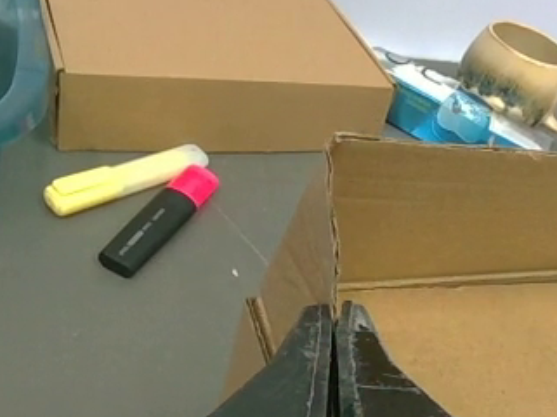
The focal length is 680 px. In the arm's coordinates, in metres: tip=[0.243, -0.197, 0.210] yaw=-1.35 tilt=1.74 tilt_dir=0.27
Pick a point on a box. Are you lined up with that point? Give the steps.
Box: at (170, 56)
Where the gripper would land if lowered vertically: (335, 323)
Offset right in the image ≈ -0.088 m
Offset up in the image ≈ 0.351 m
Image right, in the arm's axes = (cos(yaw), sin(yaw)) = (cos(-1.35), sin(-1.35)) = (0.219, -0.976)
Image up, in the arm's axes = (-sin(yaw), cos(yaw)) = (0.976, 0.219)
Move = offset right × image right + offset up × image up = -0.088 × (0.219, -0.976) + 0.351 × (0.976, 0.219) = (0.323, 0.163) m
Target = tip + move = (0.243, -0.197) + (0.323, 0.163) = (0.566, -0.034) m
Distance to move = √(0.323² + 0.163²) = 0.362 m
Lined up (within 0.02 m)? 0.362 ≥ 0.02, so no
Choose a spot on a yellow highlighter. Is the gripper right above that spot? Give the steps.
Yellow highlighter: at (85, 190)
Where the gripper would land if lowered vertically: (335, 323)
Offset right in the image ≈ -0.115 m
Offset up in the image ≈ 0.243 m
Image right, in the arm's axes = (cos(yaw), sin(yaw)) = (cos(-1.35), sin(-1.35)) = (0.219, -0.976)
Image up, in the arm's axes = (-sin(yaw), cos(yaw)) = (0.976, 0.219)
Move = offset right × image right + offset up × image up = -0.115 × (0.219, -0.976) + 0.243 × (0.976, 0.219) = (0.212, 0.165) m
Target = tip + move = (0.243, -0.197) + (0.212, 0.165) = (0.455, -0.032) m
Distance to move = √(0.212² + 0.165²) = 0.269 m
Lined up (within 0.02 m)? 0.269 ≥ 0.02, so no
